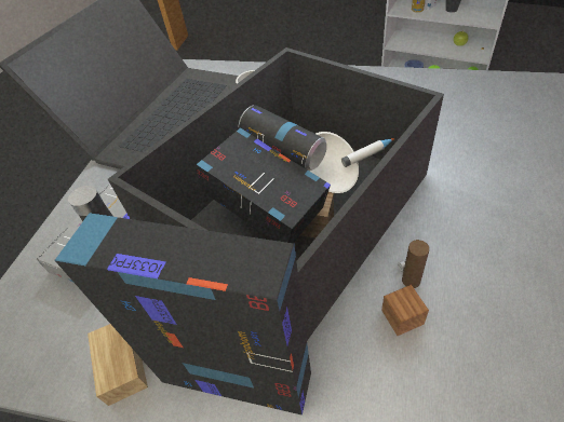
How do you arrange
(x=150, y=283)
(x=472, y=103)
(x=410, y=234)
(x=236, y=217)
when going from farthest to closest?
(x=472, y=103), (x=236, y=217), (x=410, y=234), (x=150, y=283)

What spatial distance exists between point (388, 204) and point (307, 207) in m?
0.14

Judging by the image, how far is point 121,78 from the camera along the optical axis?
0.92 m

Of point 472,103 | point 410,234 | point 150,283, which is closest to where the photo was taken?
point 150,283

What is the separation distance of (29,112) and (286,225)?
248.3cm

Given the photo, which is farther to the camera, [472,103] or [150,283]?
[472,103]

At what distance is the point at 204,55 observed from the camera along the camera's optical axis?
2.74 m

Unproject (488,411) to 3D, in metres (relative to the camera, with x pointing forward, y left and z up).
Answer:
(0.490, -0.244, -0.237)

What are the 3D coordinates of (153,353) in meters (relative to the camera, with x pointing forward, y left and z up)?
(0.470, 0.140, -0.156)

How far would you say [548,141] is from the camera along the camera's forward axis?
778 millimetres

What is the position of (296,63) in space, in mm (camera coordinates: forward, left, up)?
(760, -27, 268)

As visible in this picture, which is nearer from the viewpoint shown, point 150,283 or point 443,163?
point 150,283

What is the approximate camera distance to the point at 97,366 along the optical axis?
54.2cm

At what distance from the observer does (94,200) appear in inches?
18.24

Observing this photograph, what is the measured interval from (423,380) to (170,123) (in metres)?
0.69

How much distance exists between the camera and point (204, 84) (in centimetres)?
100.0

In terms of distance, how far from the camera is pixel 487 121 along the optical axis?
83.4 centimetres

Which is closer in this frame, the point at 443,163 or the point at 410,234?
the point at 410,234

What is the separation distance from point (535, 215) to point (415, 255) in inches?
10.70

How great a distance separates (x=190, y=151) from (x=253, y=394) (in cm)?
36.7

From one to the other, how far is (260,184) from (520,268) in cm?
40.1

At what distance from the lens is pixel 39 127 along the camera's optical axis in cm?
236.8

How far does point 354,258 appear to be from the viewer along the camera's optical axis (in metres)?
0.60
